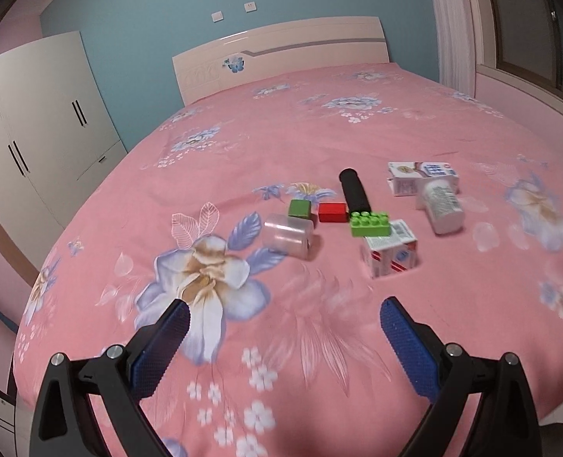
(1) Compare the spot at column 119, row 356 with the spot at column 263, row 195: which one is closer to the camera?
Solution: The spot at column 119, row 356
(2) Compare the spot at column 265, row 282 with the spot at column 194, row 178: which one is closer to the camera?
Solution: The spot at column 265, row 282
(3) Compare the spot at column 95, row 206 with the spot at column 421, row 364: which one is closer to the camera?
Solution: The spot at column 421, row 364
